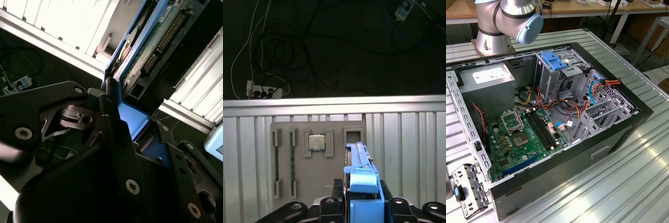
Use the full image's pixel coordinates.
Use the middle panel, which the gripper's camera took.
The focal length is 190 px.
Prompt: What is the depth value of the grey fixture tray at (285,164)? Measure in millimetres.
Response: About 426 mm.

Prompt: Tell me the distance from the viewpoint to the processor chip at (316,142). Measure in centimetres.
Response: About 41.1 cm.

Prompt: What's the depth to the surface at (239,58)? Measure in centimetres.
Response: About 131.4 cm.

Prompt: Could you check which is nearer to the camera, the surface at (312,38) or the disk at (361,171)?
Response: The disk at (361,171).

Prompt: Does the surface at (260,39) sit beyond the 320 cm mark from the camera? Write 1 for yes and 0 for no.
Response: 0

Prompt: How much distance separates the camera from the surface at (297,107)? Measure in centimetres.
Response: About 43.4 cm.

